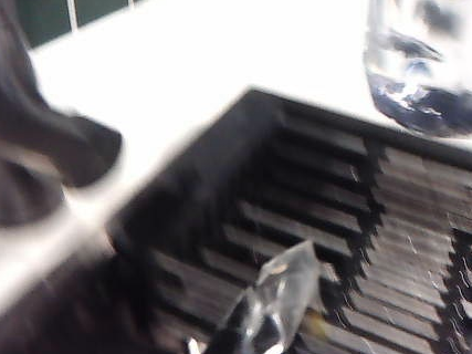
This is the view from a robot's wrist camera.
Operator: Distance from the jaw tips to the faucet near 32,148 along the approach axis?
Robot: 6 inches.
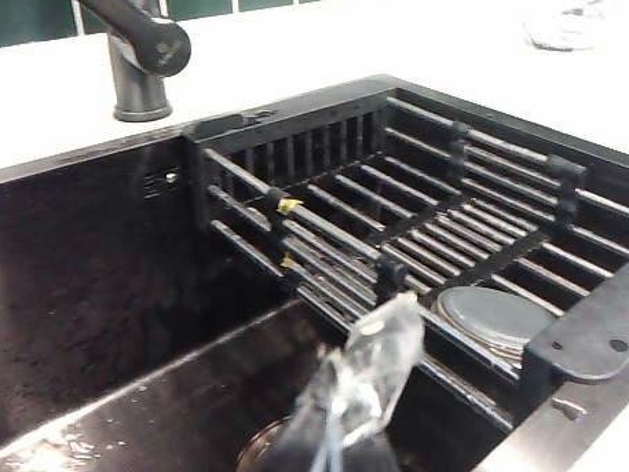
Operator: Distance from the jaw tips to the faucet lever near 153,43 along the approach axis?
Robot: 14 inches.
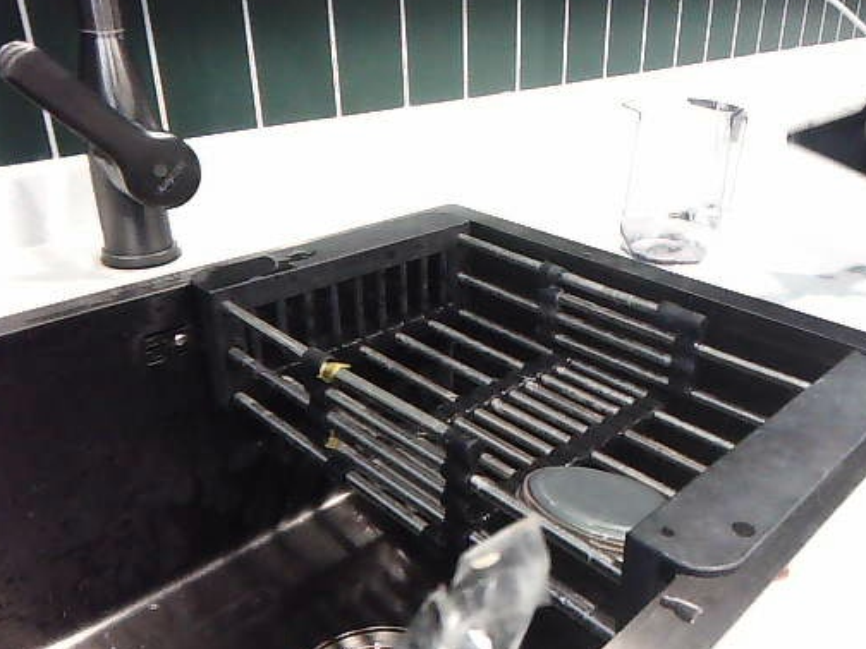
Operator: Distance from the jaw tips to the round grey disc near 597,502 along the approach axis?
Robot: 9 inches.
